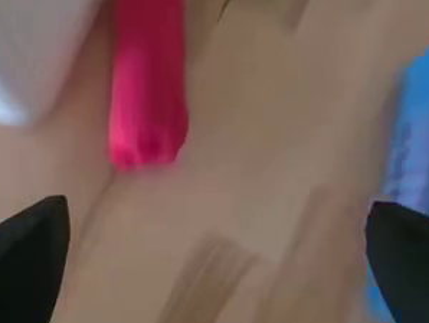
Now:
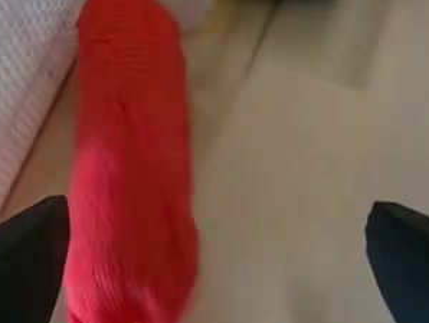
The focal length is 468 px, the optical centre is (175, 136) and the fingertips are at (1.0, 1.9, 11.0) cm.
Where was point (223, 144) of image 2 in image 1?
[204, 61]
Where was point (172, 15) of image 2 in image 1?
out of view
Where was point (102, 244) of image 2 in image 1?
[139, 104]
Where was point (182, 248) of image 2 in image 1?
[181, 109]
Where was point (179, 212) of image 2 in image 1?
[179, 87]
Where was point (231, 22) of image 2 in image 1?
out of view
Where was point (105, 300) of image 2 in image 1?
[140, 135]
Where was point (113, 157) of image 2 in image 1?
[142, 54]
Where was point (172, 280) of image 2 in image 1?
[175, 128]
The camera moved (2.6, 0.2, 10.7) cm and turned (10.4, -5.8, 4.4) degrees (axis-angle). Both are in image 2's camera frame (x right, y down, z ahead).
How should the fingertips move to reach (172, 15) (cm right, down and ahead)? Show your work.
Match in image 1: out of view, so can't triangulate
Depth ~ 19.4 cm
Right of the camera = (x - centre x) * depth / focal length = (172 - 175) * 19.4 / 468 = -0.1 cm
Down from the camera = (y - centre y) * depth / focal length = (15 - 136) * 19.4 / 468 = -5.0 cm
Offset = (right, down, depth) - fingertips = (-0.1, -5.0, 19.4) - (1.0, 1.9, 11.0) = (-1.1, -6.9, 8.4) cm
Between the fingers? no
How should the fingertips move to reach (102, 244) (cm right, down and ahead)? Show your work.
Match in image 1: (139, 104)
Lens distortion: small
Corrected for the turn = (139, 104) rotated by (-10.4, 5.8, -4.4) degrees = (187, 190)
Parallax in x = 187 - 102 = 85 px
Pixels from centre = 187 - 175 = 12 px
Depth = (focal length * move right - pixels from centre * move ahead) / parallax = (468 * 2.6 - 12 * 10.7) / 85 = (1216.8 - 128.4) / 85 = 1088.4 / 85 = 12.8 cm
Right of the camera = (x - centre x) * depth / focal length = (102 - 175) * 12.8 / 468 = -2.0 cm
Down from the camera = (y - centre y) * depth / focal length = (244 - 136) * 12.8 / 468 = 3.0 cm
Offset = (right, down, depth) - fingertips = (-2.0, 3.0, 12.8) - (1.0, 1.9, 11.0) = (-3.0, 1.1, 1.8) cm
Between the fingers? maybe
